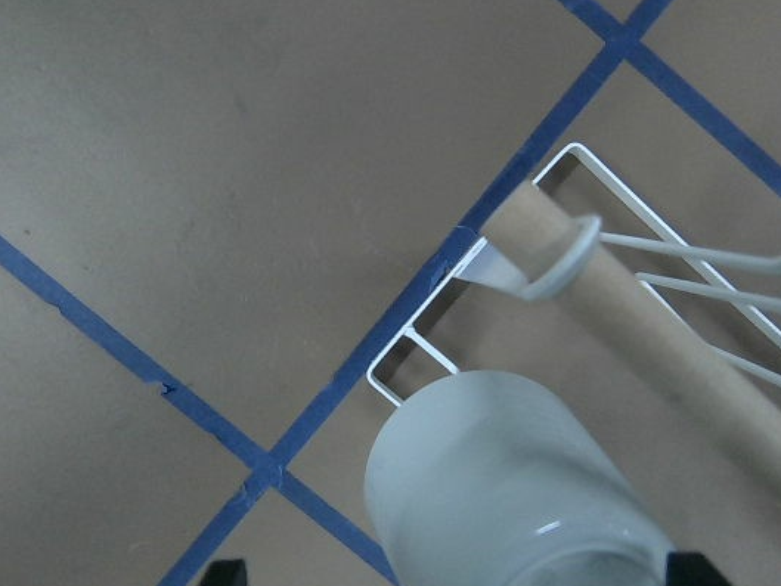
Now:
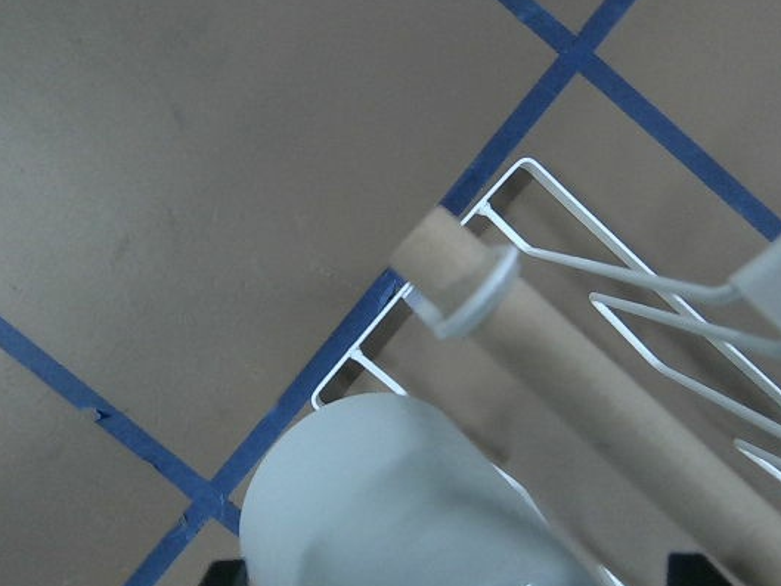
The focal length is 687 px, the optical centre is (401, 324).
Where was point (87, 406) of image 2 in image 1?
[154, 380]
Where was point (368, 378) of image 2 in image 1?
[420, 354]
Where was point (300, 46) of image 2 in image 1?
[356, 36]
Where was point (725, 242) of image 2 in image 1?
[767, 225]
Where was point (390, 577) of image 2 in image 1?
[466, 526]
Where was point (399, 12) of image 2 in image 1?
[452, 3]
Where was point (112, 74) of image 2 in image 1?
[179, 64]
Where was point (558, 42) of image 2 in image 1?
[605, 30]
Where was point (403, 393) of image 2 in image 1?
[454, 368]
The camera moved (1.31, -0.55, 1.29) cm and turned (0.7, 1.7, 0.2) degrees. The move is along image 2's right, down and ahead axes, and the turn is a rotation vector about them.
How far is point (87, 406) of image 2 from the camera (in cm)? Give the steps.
Match in image 1: (154, 380)
Lens distortion: small
Without the rotation = (154, 380) rotated by (-0.7, -1.7, -0.2) degrees = (131, 390)
Parallax in x = 131 − 87 = 44 px
Pixels from centre = 131 − 401 = -270 px
Depth = (focal length × move right − pixels from centre × move ahead) / parallax = (687 × 1.31 − (-270) × 1.29) / 44 = (899.97 − (-348.3)) / 44 = 1248.27 / 44 = 28.4 cm
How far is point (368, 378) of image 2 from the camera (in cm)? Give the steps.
Match in image 1: (420, 354)
Lens distortion: small
Without the rotation = (420, 354) rotated by (-0.7, -1.7, -0.2) degrees = (400, 362)
Parallax in x = 400 − 368 = 32 px
Pixels from centre = 400 − 401 = -1 px
Depth = (focal length × move right − pixels from centre × move ahead) / parallax = (687 × 1.31 − (-1) × 1.29) / 32 = (899.97 − (-1.29)) / 32 = 901.26 / 32 = 28.2 cm
